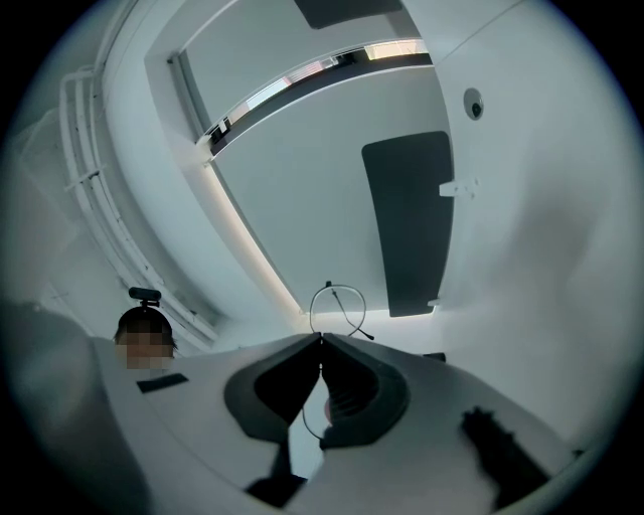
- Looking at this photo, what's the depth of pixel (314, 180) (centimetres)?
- Approx. 61 centimetres.
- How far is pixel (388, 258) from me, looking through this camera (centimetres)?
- Approx. 54 centimetres.
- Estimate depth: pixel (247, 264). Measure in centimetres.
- Approx. 90 centimetres.
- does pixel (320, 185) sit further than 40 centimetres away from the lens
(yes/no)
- Yes.
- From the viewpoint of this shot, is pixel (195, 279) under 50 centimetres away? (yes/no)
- No.
